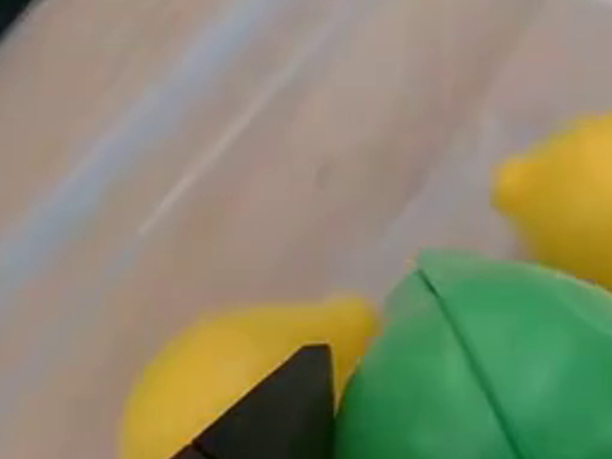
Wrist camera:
[INFO] the surface at 37,22 distance from lens: 268 millimeters
[INFO] the surface at 70,37 rearward offset from the surface at 318,128: 41 millimeters
[INFO] the surface at 73,13 depth from viewpoint: 266 millimeters
[INFO] the surface at 466,303/the surface at 378,49 farther from lens: the surface at 378,49
[INFO] the surface at 133,217 depth (from camera): 223 millimeters
[INFO] the surface at 466,303 to the surface at 133,217 dist: 146 millimeters
